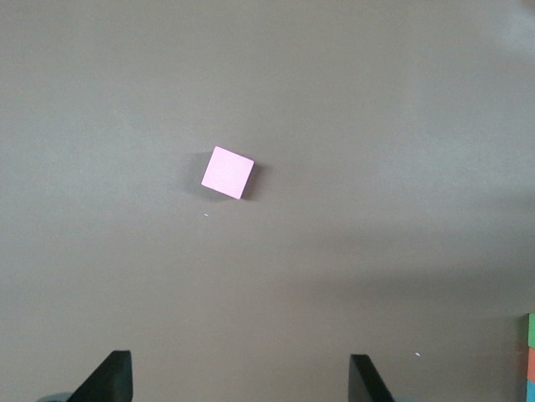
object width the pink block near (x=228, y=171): 0.059 metres
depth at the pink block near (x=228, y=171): 0.538 metres
